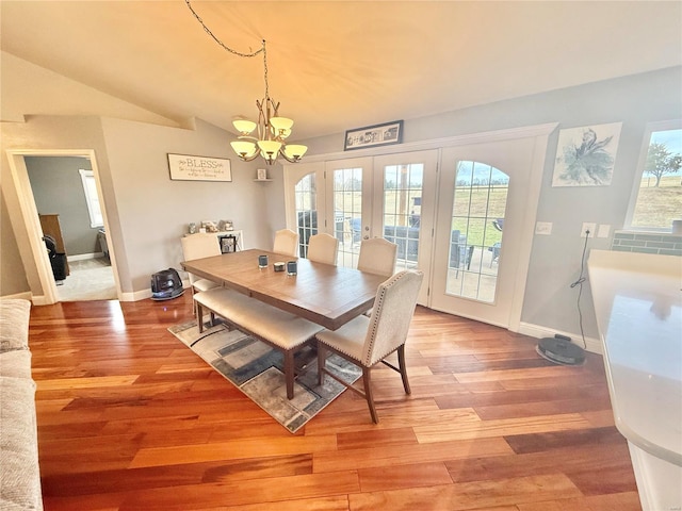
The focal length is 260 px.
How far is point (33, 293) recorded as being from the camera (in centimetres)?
337

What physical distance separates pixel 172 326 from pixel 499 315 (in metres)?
3.44

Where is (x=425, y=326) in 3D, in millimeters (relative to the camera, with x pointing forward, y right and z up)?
(2785, 900, -752)

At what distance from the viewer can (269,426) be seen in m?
1.60

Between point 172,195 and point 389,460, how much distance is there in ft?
13.0

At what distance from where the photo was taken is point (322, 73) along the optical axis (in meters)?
2.38

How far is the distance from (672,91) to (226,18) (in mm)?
3097

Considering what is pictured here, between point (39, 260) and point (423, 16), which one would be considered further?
point (39, 260)

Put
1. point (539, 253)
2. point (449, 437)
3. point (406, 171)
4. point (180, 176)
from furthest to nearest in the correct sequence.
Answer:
point (180, 176)
point (406, 171)
point (539, 253)
point (449, 437)

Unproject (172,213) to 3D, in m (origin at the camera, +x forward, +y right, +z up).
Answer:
(3.71, -2.39, 0.59)

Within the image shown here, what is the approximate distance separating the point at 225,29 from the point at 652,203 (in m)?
3.43

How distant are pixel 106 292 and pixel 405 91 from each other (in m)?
4.77

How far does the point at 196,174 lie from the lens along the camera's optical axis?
384 centimetres

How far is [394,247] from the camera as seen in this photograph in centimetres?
229

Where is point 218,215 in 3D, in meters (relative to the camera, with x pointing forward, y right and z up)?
(4.19, -1.95, 0.64)

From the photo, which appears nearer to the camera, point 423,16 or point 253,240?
point 423,16

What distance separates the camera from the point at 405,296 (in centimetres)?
155

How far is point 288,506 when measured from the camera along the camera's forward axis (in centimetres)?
120

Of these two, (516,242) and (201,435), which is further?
(516,242)

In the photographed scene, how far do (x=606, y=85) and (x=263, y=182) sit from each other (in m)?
4.29

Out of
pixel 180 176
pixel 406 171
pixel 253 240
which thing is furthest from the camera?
pixel 253 240

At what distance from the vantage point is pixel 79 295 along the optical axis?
12.2ft

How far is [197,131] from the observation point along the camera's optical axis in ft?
12.4
